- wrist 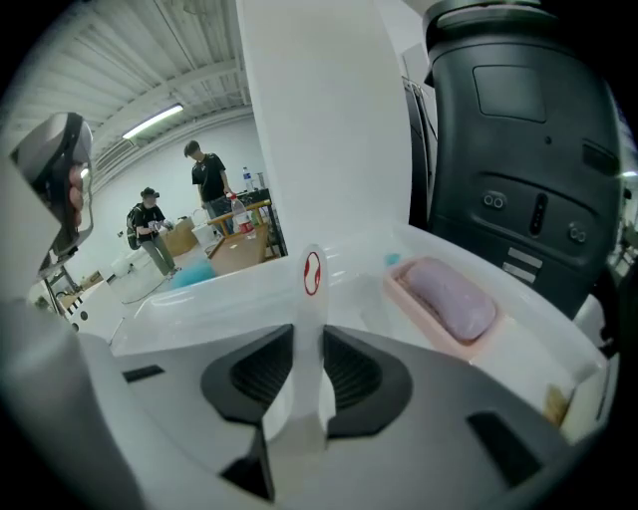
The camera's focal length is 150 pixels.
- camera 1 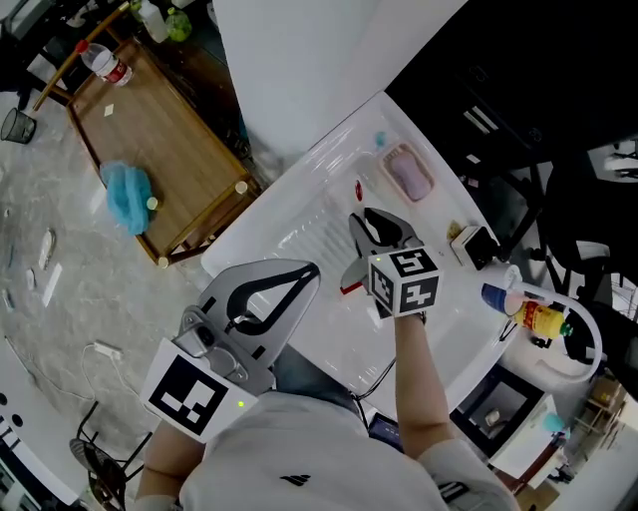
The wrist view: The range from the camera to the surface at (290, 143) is 16.2 cm.
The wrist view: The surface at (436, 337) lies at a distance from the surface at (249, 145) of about 394.0 cm.
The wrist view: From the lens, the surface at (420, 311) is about 10.9 cm away.
